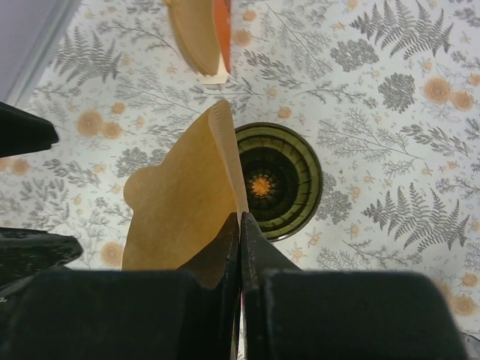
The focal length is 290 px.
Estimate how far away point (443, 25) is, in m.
0.46
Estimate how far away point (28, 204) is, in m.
0.49
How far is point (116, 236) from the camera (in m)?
0.48
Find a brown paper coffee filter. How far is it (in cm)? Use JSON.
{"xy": [192, 22], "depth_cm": 41.0}
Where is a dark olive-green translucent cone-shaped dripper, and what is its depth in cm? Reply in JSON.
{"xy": [280, 165], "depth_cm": 30.1}
